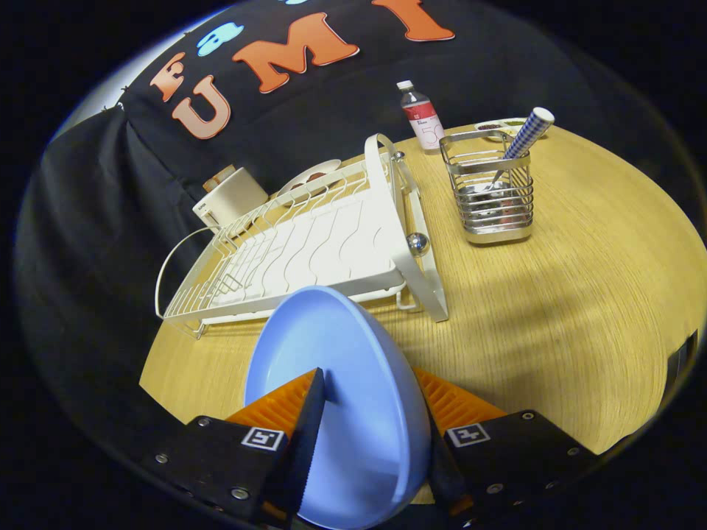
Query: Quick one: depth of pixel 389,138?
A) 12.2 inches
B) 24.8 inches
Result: B)
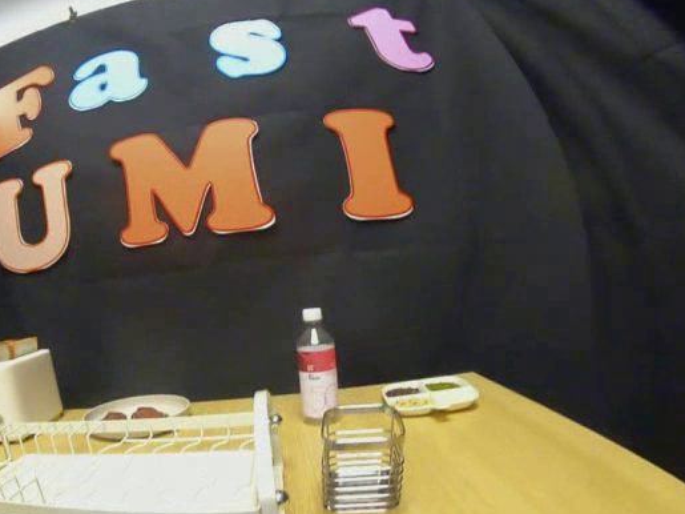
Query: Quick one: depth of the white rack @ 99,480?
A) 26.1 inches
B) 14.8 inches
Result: B)
